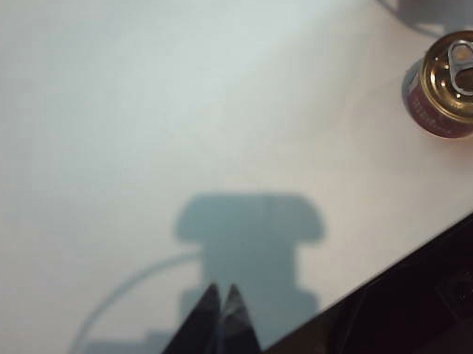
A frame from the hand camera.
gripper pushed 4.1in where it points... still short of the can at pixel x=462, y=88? yes
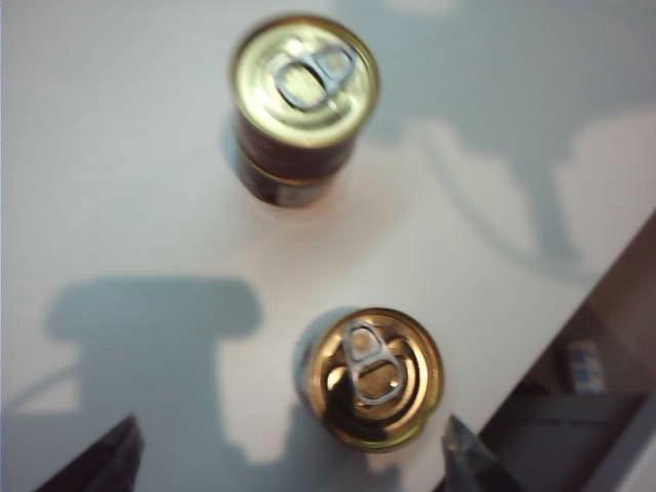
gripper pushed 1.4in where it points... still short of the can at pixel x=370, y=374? yes
